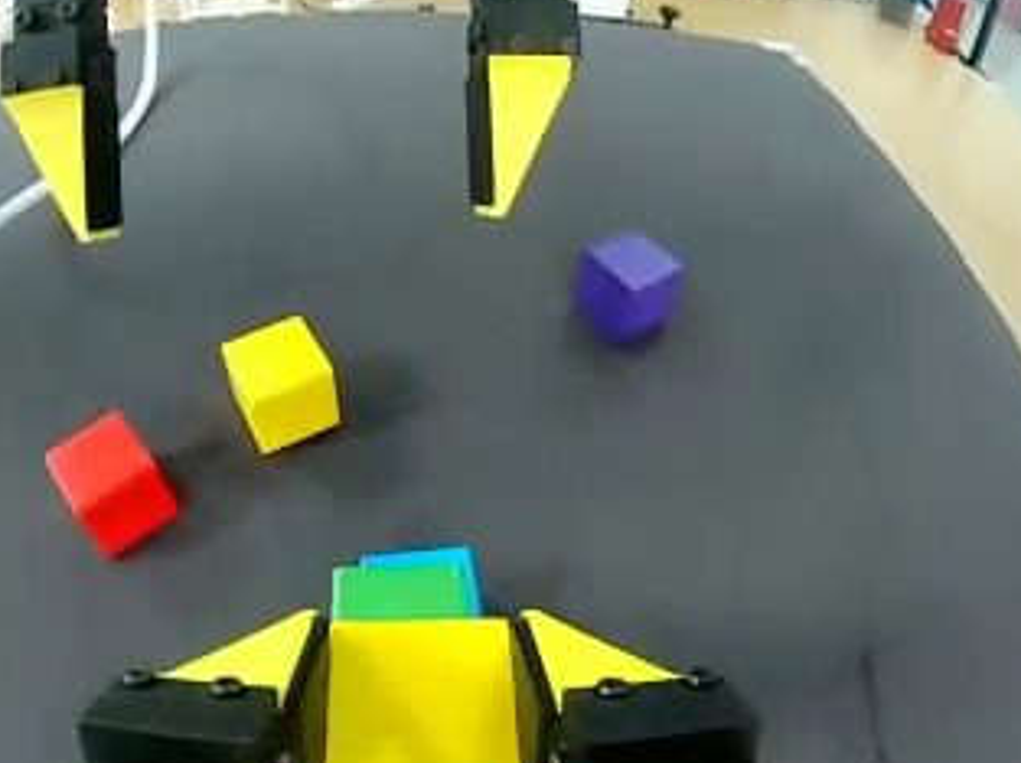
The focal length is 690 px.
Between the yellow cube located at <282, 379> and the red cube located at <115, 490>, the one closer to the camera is the red cube.
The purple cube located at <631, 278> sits 261mm from the camera.
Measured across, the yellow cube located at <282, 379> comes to 32mm.
